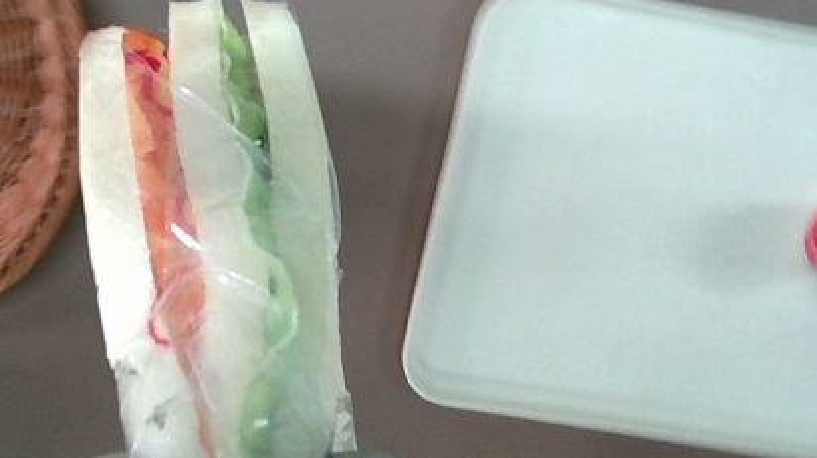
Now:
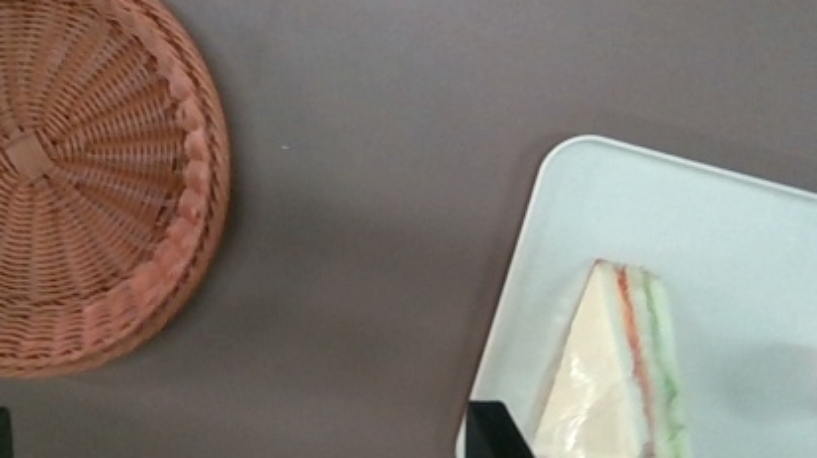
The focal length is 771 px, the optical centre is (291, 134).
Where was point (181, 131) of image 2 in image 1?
[28, 22]
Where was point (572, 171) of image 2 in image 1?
[513, 27]
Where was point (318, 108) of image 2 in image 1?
out of view
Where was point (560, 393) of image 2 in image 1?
[513, 286]
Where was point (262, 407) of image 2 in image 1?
hidden
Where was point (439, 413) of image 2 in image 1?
[378, 323]
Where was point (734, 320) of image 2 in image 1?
[705, 183]
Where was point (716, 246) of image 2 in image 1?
[683, 101]
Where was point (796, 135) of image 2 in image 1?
out of view
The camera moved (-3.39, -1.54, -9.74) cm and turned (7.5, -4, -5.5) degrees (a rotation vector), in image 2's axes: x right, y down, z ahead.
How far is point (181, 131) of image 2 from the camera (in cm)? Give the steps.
Same point in image 1: (28, 22)
Lens distortion: small
Corrected for the turn = (28, 22) rotated by (-7.5, 4, 5.5) degrees = (96, 104)
Disparity in x = 96 − 181 = -85 px
Pixels from centre = 96 − 291 = -195 px
Depth = (focal length × move right − pixels from centre × move ahead) / disparity = (771 × (-3.39) − (-195) × (-9.74)) / (-85) = (-2613.69 − 1899.3) / (-85) = -4512.99 / (-85) = 53.1 cm
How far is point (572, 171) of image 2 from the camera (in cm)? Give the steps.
Same point in image 1: (513, 27)
Lens distortion: small
Corrected for the turn = (513, 27) rotated by (-7.5, 4, 5.5) degrees = (575, 152)
Disparity in y = 152 − 171 = -19 px
Pixels from centre = 152 − 134 = 18 px
Depth = (focal length × move down − pixels from centre × move ahead) / disparity = (771 × (-1.54) − 18 × (-9.74)) / (-19) = (-1187.34 − (-175.32)) / (-19) = -1012.02 / (-19) = 53.3 cm
